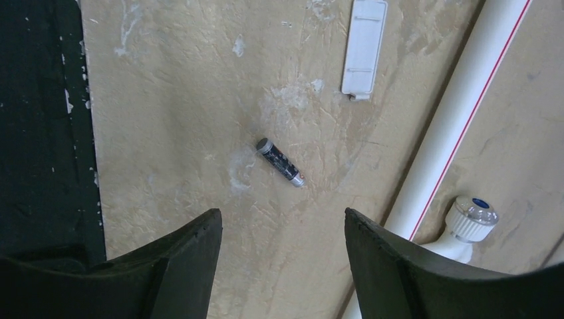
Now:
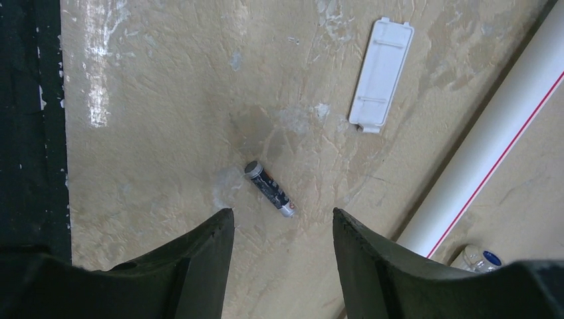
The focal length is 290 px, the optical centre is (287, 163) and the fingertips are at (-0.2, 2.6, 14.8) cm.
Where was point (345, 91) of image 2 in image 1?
[335, 65]
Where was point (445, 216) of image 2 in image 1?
[433, 172]
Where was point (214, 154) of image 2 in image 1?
[227, 136]
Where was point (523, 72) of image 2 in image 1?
[483, 31]
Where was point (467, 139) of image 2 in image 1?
[445, 96]
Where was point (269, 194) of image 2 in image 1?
[280, 167]
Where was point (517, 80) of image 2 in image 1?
[479, 38]
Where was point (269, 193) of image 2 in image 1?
[280, 165]
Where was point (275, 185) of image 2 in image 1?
[284, 158]
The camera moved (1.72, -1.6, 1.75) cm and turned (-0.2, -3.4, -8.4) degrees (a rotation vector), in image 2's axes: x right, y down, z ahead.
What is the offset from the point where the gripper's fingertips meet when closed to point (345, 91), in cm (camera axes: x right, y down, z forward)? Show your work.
Same point in image 1: (335, 65)
Lens distortion: small
Corrected for the turn = (335, 65) rotated by (0.2, 3.4, 8.4) degrees = (367, 72)
Shift in x = 367 − 345 = 22 px
Pixels from centre = 367 − 287 = 80 px
Depth = (focal length × move right − pixels from centre × move ahead) / shift = (290 × 1.72 − 80 × 1.75) / 22 = (498.8 − 140) / 22 = 358.8 / 22 = 16.3 cm
Right of the camera = (x − centre x) × depth / focal length = (345 − 287) × 16.3 / 290 = 3.3 cm
Down from the camera = (y − centre y) × depth / focal length = (91 − 163) × 16.3 / 290 = -4.0 cm
From the fingertips = (right, down, depth) − fingertips = (3.3, -4.0, 16.3) − (-0.2, 2.6, 14.8) = (3.5, -6.6, 1.5) cm
Would closing now pinch that exact spot? no
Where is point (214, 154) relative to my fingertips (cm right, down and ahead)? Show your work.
Same point in image 1: (227, 136)
Lens distortion: small
Corrected for the turn = (227, 136) rotated by (0.2, 3.4, 8.4) degrees = (249, 128)
Shift in x = 249 − 214 = 35 px
Pixels from centre = 249 − 287 = -38 px
Depth = (focal length × move right − pixels from centre × move ahead) / shift = (290 × 1.72 − (-38) × 1.75) / 35 = (498.8 − (-66.5)) / 35 = 565.3 / 35 = 16.2 cm
Right of the camera = (x − centre x) × depth / focal length = (214 − 287) × 16.2 / 290 = -4.1 cm
Down from the camera = (y − centre y) × depth / focal length = (154 − 163) × 16.2 / 290 = -0.5 cm
From the fingertips = (right, down, depth) − fingertips = (-4.1, -0.5, 16.2) − (-0.2, 2.6, 14.8) = (-3.9, -3.1, 1.4) cm
Would closing now pinch that exact spot? no
